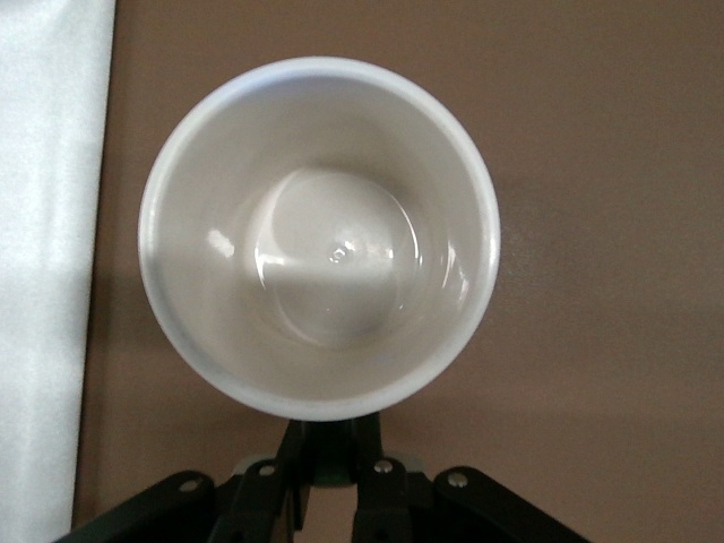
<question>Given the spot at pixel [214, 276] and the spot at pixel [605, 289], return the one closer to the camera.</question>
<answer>the spot at pixel [214, 276]</answer>
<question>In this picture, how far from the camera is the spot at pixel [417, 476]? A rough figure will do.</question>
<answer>5 inches</answer>
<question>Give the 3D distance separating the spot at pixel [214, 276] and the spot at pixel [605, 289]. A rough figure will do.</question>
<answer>7 inches</answer>
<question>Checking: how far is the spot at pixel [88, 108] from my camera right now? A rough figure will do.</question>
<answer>8 inches</answer>
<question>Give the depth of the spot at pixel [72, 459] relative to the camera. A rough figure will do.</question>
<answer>8 inches</answer>
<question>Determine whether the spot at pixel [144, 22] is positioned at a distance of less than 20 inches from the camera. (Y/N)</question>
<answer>Y</answer>
